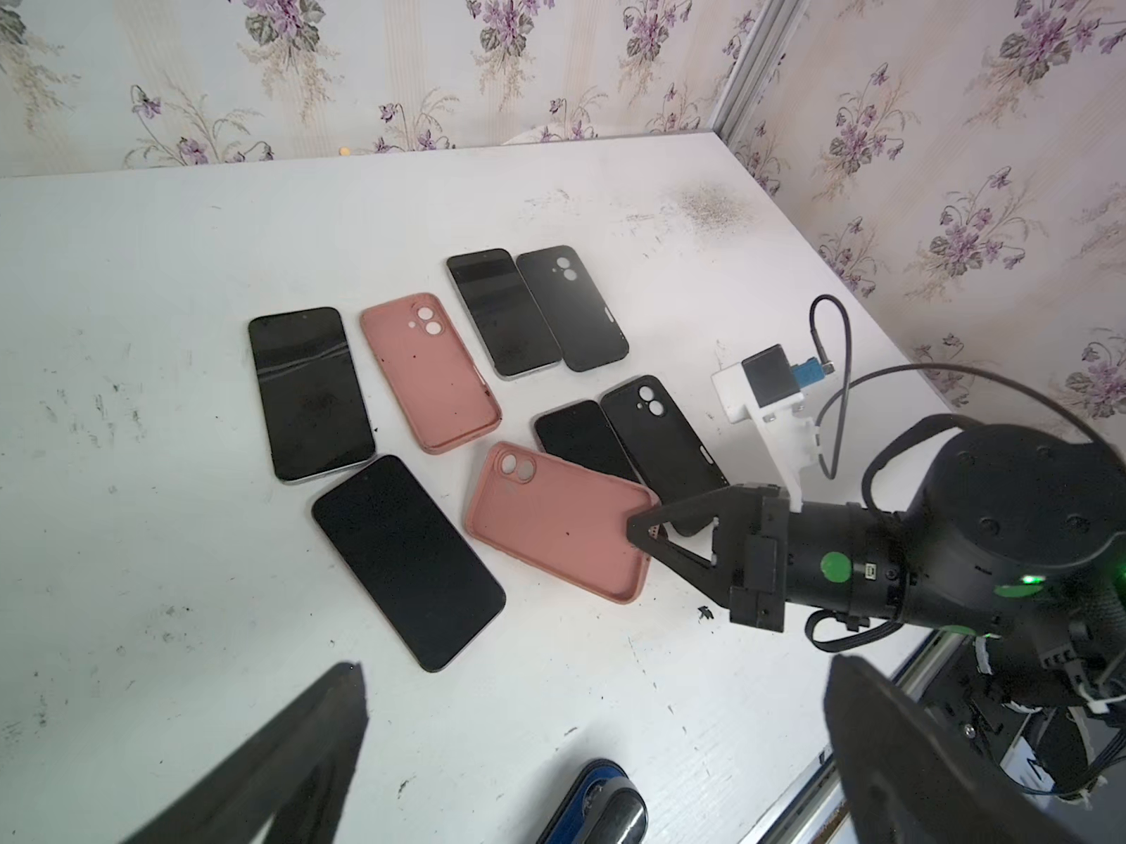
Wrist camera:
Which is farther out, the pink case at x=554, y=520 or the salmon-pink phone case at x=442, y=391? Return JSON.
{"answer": "salmon-pink phone case"}
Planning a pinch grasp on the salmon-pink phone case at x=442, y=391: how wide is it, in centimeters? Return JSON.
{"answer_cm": 7.5}
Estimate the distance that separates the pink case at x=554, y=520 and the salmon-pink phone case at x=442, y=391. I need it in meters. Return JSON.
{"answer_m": 0.160}
